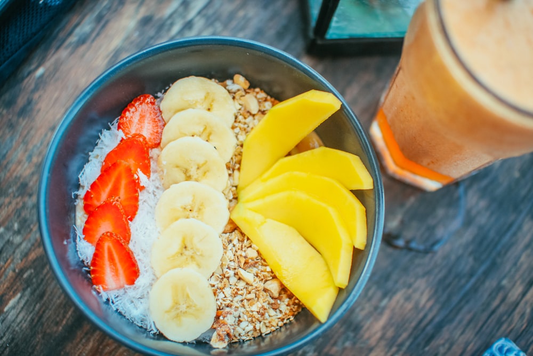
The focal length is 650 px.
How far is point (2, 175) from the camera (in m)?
0.321
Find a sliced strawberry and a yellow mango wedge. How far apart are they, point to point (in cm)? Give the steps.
Sliced strawberry: at (113, 263), depth ≈ 29.1 cm
Yellow mango wedge: at (321, 194), depth ≈ 29.5 cm
Difference in the image plane ≈ 9.9 cm
Depth difference = 29.5 - 29.1 = 0.4 cm
Total distance = √(difference in the image plane² + depth difference²) = √(9.9² + 0.4²) = 9.9 cm
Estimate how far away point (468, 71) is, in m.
0.246
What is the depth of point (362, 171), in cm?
28.7
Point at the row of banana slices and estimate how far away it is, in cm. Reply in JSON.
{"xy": [190, 206], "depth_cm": 30.0}
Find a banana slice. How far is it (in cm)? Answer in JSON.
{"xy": [198, 99], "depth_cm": 31.2}
